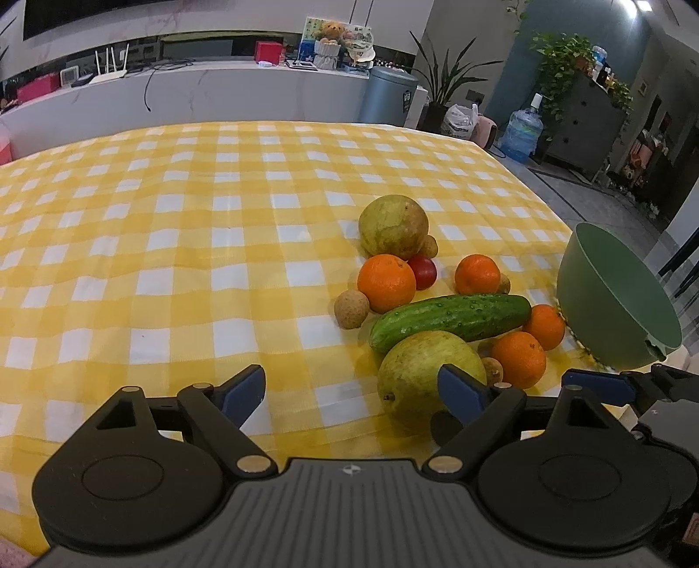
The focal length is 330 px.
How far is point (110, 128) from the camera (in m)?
1.129
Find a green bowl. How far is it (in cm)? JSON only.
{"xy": [615, 306], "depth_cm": 22.5}
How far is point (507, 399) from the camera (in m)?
0.086
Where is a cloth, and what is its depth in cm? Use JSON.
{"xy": [166, 259], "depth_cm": 24.2}
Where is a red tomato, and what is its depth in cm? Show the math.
Position in the image: (423, 267)
Opposite edges: (418, 255), (429, 286)
Span in pixels = √((429 - 418)² + (286 - 255)²) = 33 px
True span ≈ 3.0 cm
Depth = focal length × true span / span in pixels = 330 × 3.0 / 33 = 30.0 cm
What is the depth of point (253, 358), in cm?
20.4
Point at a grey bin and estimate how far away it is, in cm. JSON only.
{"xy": [389, 93], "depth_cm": 138.7}
